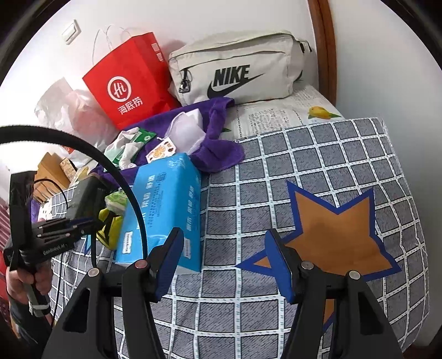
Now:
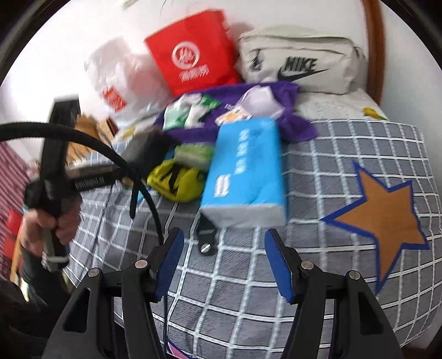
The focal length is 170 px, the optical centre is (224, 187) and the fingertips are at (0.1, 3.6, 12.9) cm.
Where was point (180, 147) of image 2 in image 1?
[109, 195]
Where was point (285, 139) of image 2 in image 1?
[205, 171]
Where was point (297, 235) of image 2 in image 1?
[210, 284]
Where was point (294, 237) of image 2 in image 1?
[206, 287]
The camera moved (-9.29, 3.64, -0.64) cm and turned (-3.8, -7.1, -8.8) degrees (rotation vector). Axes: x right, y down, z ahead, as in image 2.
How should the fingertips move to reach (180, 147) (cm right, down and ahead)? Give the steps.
Match in image 1: (109, 195)
Lens distortion: too large to triangulate
Depth by eye ≈ 27.9 cm
Right of the camera ≈ -7.5 cm
Down from the camera ≈ -7.0 cm
From the fingertips = (right, down, depth) - fingertips = (-7.5, -7.0, 27.9) - (0.1, 3.6, 12.9) = (-7.6, -10.6, 15.0) cm
Is that point where the fingertips would close? no
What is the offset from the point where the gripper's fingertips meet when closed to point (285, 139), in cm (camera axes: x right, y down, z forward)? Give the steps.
Match in image 1: (205, 171)
Lens distortion: too large to triangulate
Depth by eye ≈ 26.5 cm
Right of the camera ≈ 10.2 cm
Down from the camera ≈ -8.0 cm
From the fingertips = (right, down, depth) - fingertips = (10.2, -8.0, 26.5) - (0.1, 3.6, 12.9) = (10.1, -11.6, 13.6) cm
Is that point where the fingertips would close? no
